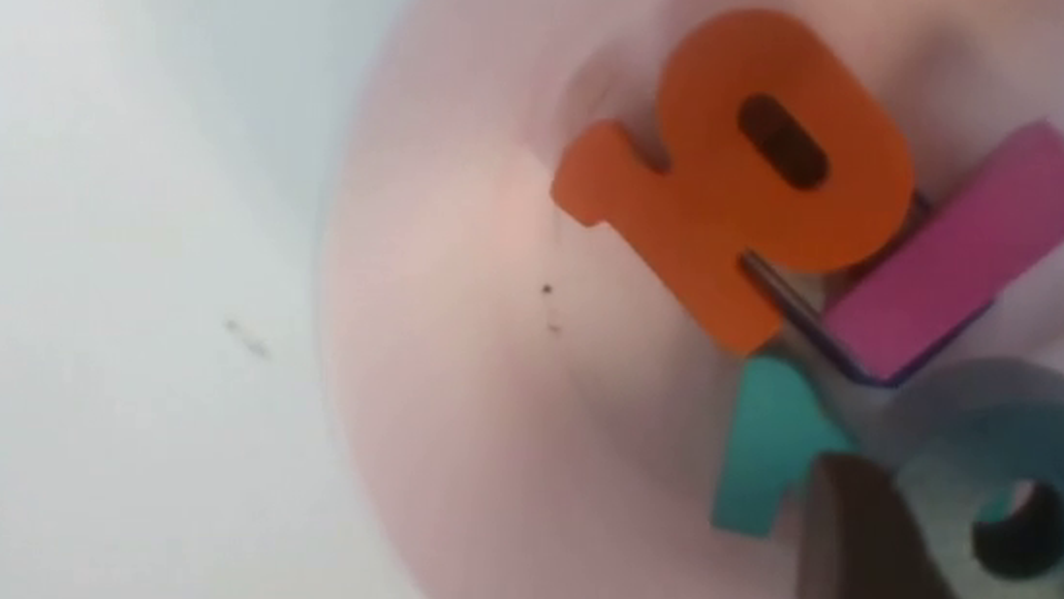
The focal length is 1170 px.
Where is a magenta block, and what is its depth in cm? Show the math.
Pixel: (1032, 196)
Edge pixels: (932, 217), (998, 294)
Size in pixels = sqrt((998 - 932)^2 + (294 - 217)^2) = 101 px
Actual size: about 1.3 cm
Depth = focal length * actual size / size in pixels = 1170 * 1.3 / 101 = 15.1 cm
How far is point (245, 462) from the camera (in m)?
0.20
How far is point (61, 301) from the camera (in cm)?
19.8
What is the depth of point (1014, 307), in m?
0.16
